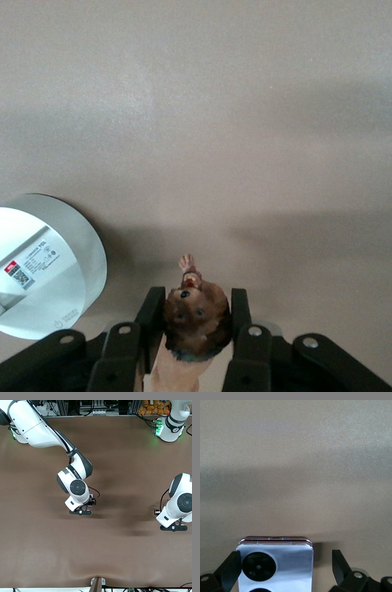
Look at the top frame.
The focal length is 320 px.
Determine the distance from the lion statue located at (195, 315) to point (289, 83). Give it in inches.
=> 6.4 inches
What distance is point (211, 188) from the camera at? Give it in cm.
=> 24.3 centimetres
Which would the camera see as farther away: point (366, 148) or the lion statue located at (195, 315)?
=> Point (366, 148)
